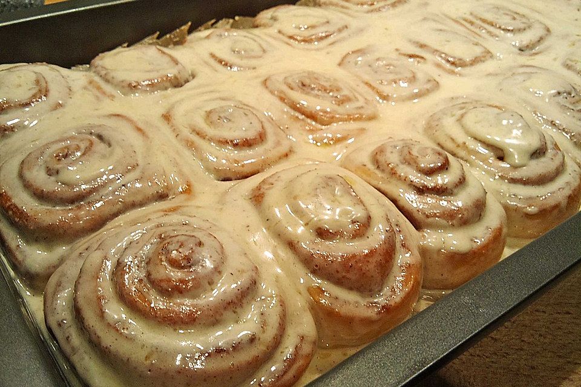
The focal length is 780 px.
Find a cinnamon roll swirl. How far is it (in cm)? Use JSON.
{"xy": [341, 249], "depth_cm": 30.5}
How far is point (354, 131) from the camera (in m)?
0.382
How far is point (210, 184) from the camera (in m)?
0.342
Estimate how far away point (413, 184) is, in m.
0.339
